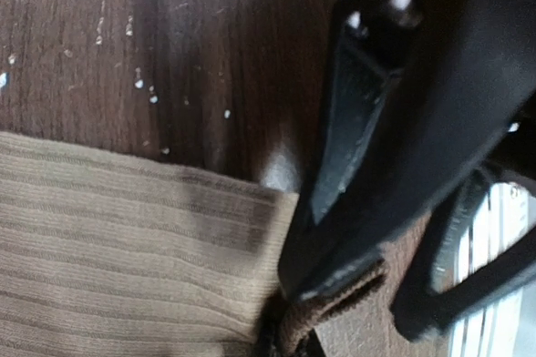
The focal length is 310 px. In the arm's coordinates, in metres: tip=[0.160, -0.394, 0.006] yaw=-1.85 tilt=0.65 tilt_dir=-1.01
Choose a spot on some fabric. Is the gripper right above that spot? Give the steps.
Fabric: at (130, 266)
Spot straight below the gripper: (281, 330)
Error right in the picture ≈ -0.047 m
Error up in the picture ≈ 0.027 m
Picture right, in the arm's axes = (cos(yaw), sin(yaw)) = (cos(-1.85), sin(-1.85)) = (-0.276, -0.961)
Picture up, in the arm's axes = (-sin(yaw), cos(yaw)) = (0.961, -0.276)
Move = error right × picture right + error up × picture up = -0.047 × (-0.276, -0.961) + 0.027 × (0.961, -0.276) = (0.039, 0.038) m
Goal = tip + move = (0.160, -0.394) + (0.039, 0.038) = (0.199, -0.356) m
Distance to move = √(0.039² + 0.038²) = 0.054 m
Lined up (within 0.02 m)? 0.054 ≥ 0.02, so no
